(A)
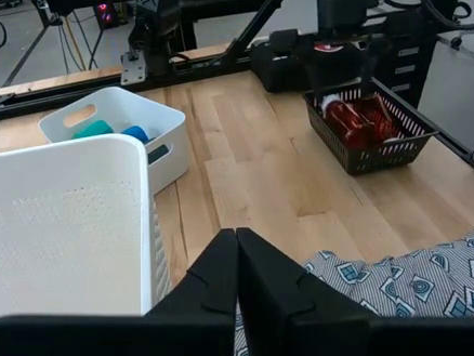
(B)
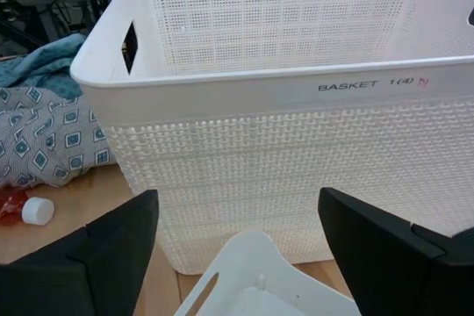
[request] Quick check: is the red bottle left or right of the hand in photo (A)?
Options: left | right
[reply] right
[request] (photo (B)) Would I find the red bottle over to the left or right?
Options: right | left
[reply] left
